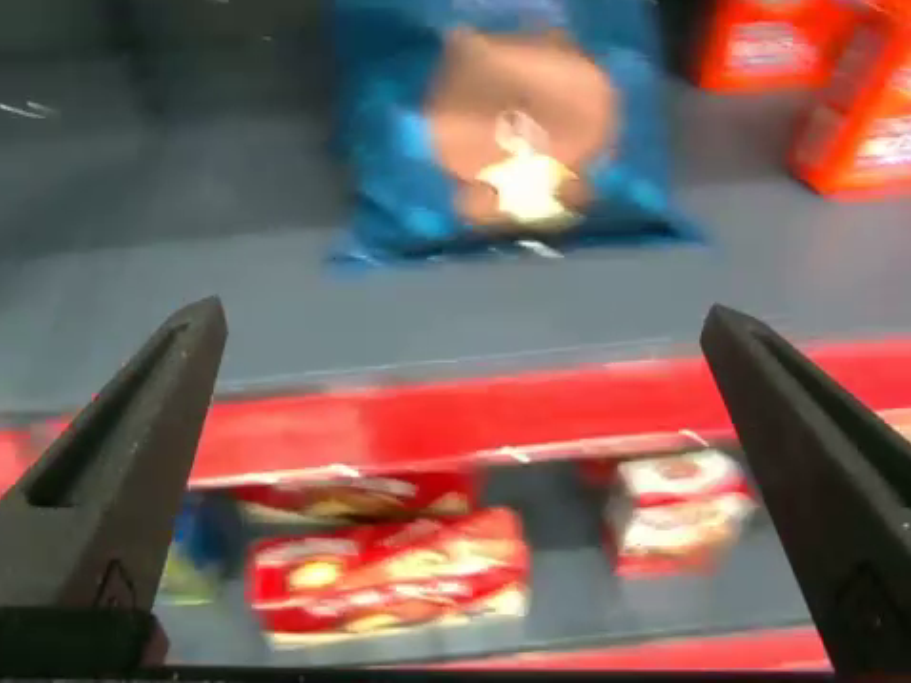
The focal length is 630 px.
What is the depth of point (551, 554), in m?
0.660
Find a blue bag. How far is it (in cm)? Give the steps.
Position in the image: (506, 130)
Endpoints: (338, 130), (664, 124)
Size in pixels = sqrt((664 - 338)^2 + (130 - 124)^2) = 326 px
True size: about 17.2 cm
Distance from the camera = focal length * true size / size in pixels = 630 * 17.2 / 326 = 33.2 cm
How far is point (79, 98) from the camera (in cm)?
47.9
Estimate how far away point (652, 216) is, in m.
0.351
